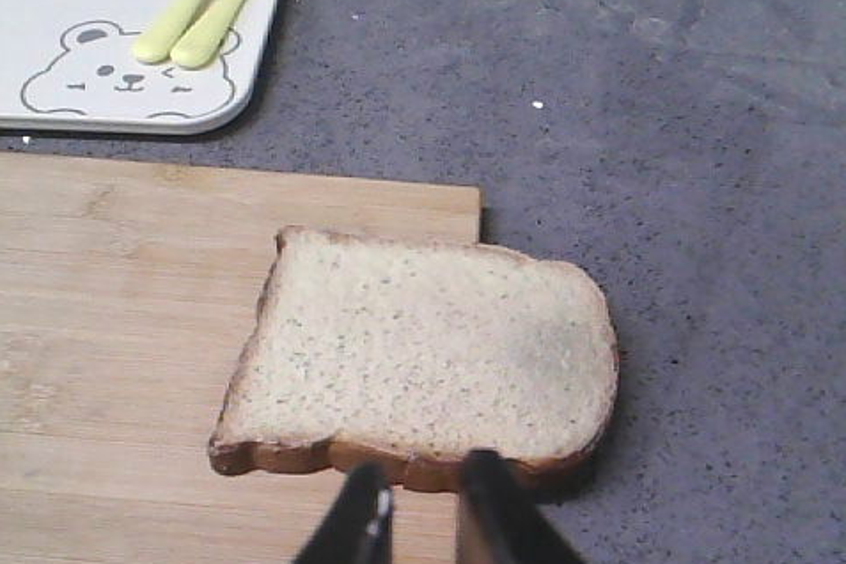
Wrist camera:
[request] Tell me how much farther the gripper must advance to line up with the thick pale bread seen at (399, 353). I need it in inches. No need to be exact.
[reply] 8 inches.
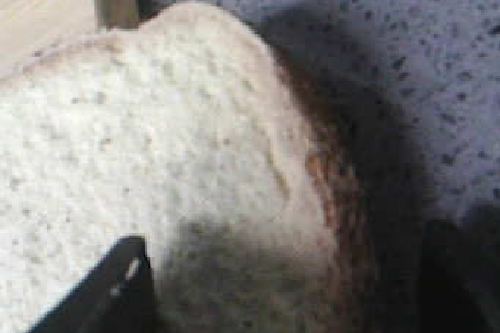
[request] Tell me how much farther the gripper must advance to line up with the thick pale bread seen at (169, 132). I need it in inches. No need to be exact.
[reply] 1 inch.
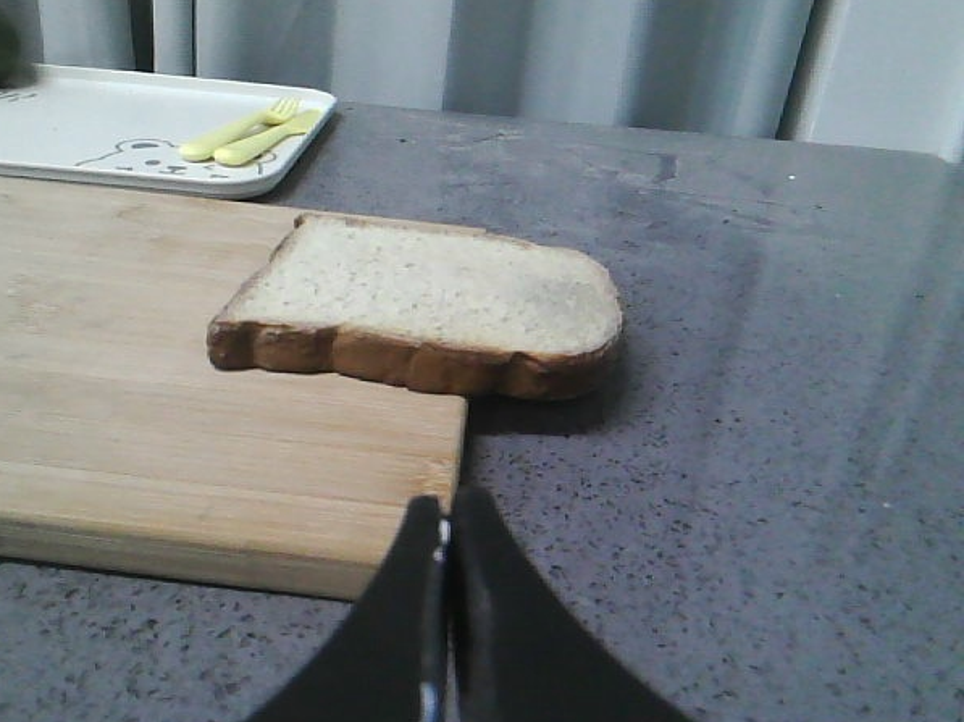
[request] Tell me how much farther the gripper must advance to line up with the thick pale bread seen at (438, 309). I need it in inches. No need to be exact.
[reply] 7 inches.
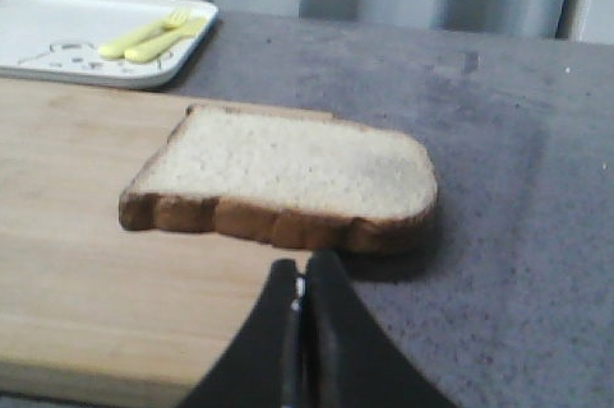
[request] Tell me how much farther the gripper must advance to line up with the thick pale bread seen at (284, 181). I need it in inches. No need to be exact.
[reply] 7 inches.
